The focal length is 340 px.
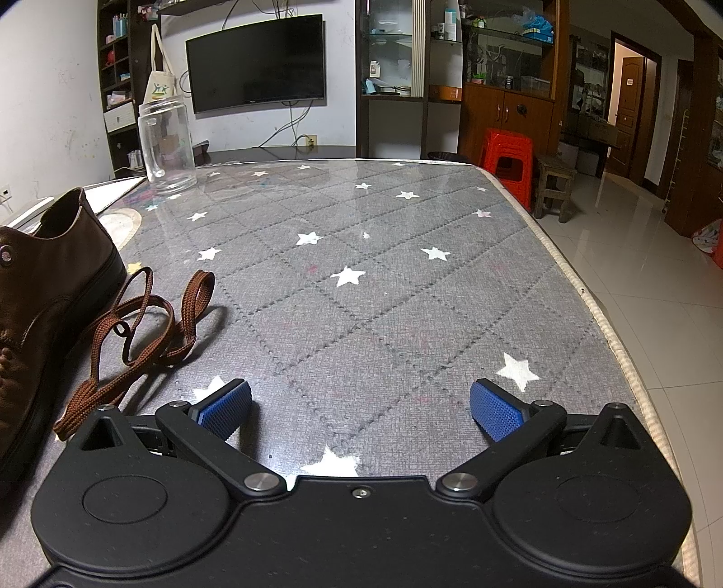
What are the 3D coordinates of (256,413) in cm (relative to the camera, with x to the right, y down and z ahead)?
(-4.8, 5.2, 14.2)

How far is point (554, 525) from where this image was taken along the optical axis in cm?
3.8

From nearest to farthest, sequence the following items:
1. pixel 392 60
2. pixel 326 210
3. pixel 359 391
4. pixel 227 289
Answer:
pixel 359 391
pixel 227 289
pixel 326 210
pixel 392 60

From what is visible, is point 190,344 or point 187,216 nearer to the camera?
point 190,344

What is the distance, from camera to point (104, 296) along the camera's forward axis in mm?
197

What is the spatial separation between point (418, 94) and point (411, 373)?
6.061ft

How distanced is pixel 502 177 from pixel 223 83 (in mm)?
1995

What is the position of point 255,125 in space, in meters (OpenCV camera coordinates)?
(-0.776, -1.250, 2.108)

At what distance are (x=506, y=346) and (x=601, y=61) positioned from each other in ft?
14.44

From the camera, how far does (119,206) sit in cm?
38.9

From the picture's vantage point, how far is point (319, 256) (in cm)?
25.4

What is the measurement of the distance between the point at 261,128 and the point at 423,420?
2.48 metres

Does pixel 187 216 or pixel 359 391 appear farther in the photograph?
pixel 187 216

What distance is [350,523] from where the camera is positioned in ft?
0.15

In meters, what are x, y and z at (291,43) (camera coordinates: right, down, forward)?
(-0.467, -1.663, 1.689)

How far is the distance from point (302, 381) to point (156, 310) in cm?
12.5

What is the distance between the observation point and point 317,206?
33.5 centimetres

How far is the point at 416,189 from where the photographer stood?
38.0 centimetres

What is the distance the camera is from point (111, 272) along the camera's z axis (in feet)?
0.68

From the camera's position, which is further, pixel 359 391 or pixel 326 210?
pixel 326 210

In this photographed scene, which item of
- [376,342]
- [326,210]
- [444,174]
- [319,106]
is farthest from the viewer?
[319,106]

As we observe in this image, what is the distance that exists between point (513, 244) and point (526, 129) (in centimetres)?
218.0

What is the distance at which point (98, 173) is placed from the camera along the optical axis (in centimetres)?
184.1
